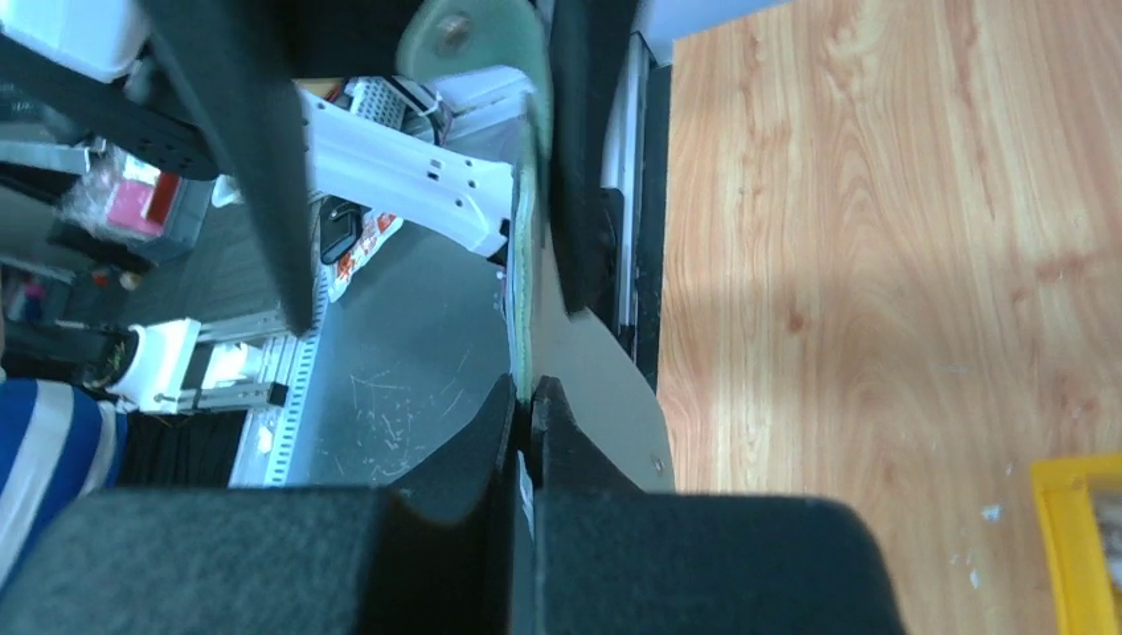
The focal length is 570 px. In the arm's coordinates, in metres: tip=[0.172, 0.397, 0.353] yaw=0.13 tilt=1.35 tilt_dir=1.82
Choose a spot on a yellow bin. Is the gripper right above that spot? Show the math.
Yellow bin: at (1069, 479)
Going straight down, the gripper lands at: (765, 517)
Offset right in the image ≈ 0.166 m
Offset up in the image ≈ 0.005 m
Image right, in the arm's axes = (cos(yaw), sin(yaw)) = (cos(0.13), sin(0.13)) = (0.992, 0.130)
Image up, in the arm's axes = (-sin(yaw), cos(yaw)) = (-0.130, 0.992)
Move = offset right × image right + offset up × image up = 0.166 × (0.992, 0.130) + 0.005 × (-0.130, 0.992) = (0.164, 0.027) m
Goal = tip + move = (0.172, 0.397) + (0.164, 0.027) = (0.336, 0.424) m
Length of the move = √(0.164² + 0.027²) = 0.166 m
Lined up (within 0.02 m)? 0.166 ≥ 0.02, so no
